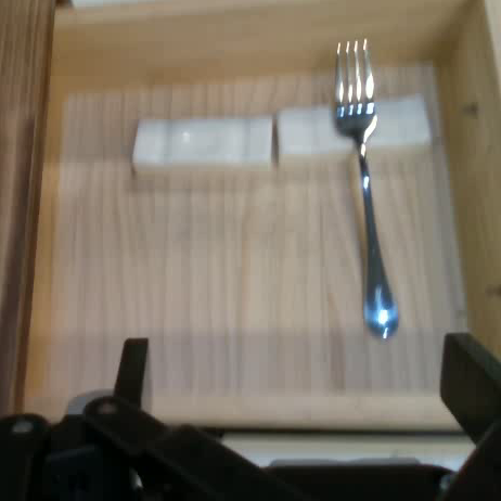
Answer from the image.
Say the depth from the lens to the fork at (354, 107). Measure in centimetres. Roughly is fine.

47 cm

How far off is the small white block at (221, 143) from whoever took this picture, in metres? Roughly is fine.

0.49 m

